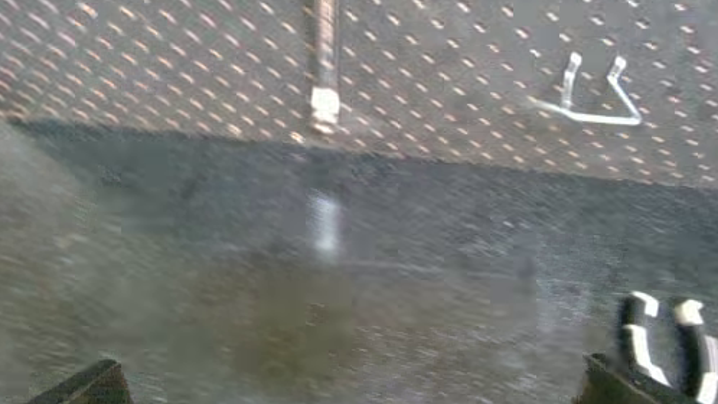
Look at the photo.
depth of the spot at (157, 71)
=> 33.5 cm
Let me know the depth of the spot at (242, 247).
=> 34.7 cm
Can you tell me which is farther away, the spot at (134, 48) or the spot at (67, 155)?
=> The spot at (67, 155)
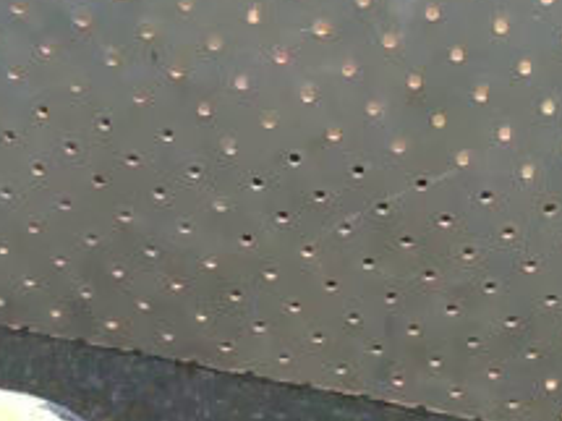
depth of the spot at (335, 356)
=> 37.4 cm
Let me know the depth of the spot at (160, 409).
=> 34.9 cm
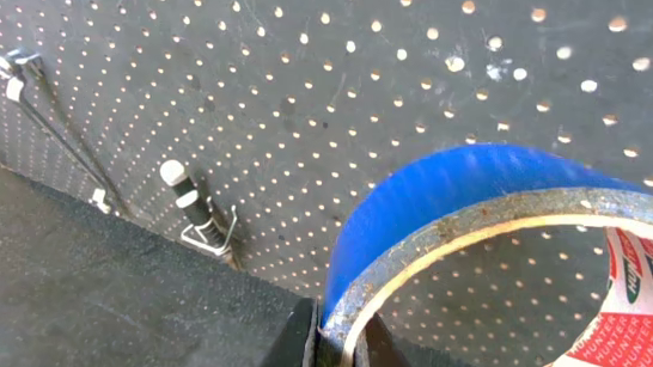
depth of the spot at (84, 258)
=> 47.7 cm
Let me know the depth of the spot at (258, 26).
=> 20.7 cm
